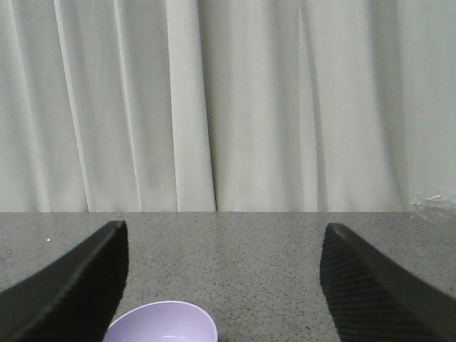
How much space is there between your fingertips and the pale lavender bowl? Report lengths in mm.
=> about 373mm
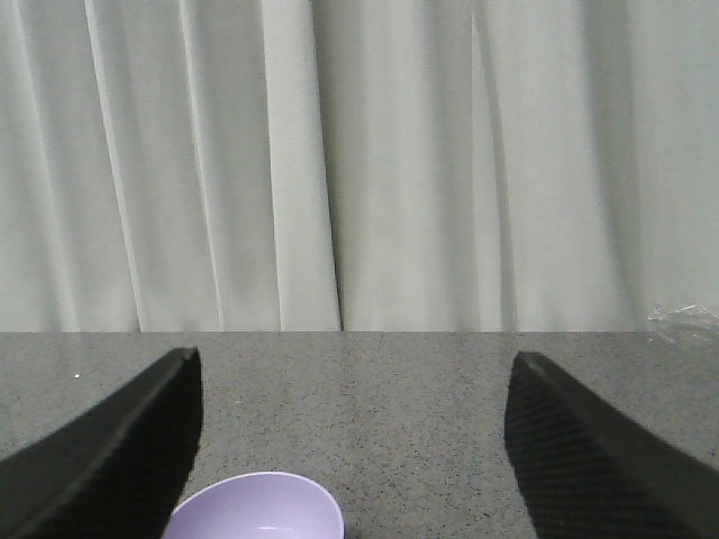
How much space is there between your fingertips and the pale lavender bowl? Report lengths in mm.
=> about 372mm
